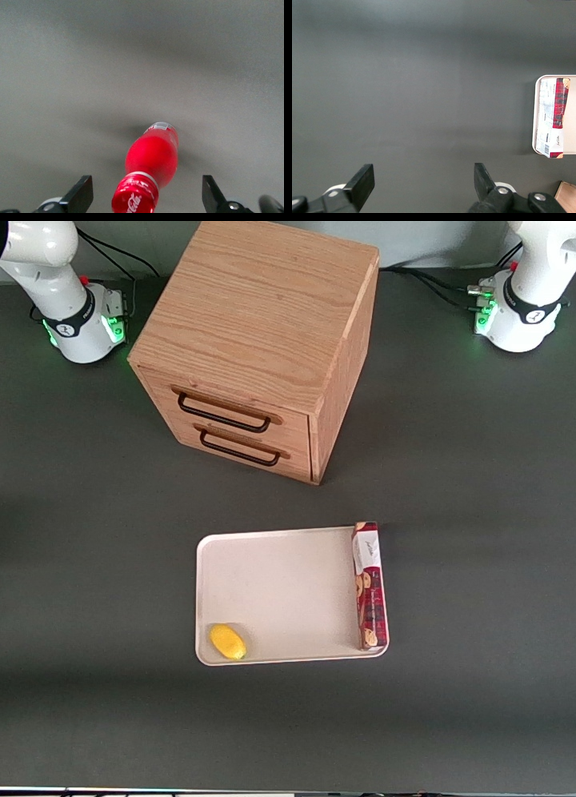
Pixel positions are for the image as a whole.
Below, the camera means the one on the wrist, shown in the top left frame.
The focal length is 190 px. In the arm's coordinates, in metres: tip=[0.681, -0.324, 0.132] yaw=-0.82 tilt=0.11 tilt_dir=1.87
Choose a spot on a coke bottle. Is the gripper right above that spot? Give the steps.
Coke bottle: pixel (150, 172)
Spot straight below the gripper: (145, 178)
Offset right in the picture ≈ 0.007 m
Offset up in the picture ≈ 0.012 m
Picture right, in the arm's axes = (cos(yaw), sin(yaw)) = (cos(-0.82), sin(-0.82)) = (0.682, -0.731)
Picture up, in the arm's axes = (-sin(yaw), cos(yaw)) = (0.731, 0.682)
Move = offset right * picture right + offset up * picture up = 0.007 * (0.682, -0.731) + 0.012 * (0.731, 0.682) = (0.014, 0.003) m
New position = tip + move = (0.681, -0.324) + (0.014, 0.003) = (0.695, -0.321) m
Length of the move = sqrt(0.014^2 + 0.003^2) = 0.014 m
Lined up (within 0.02 m)? 0.014 < 0.02, so yes
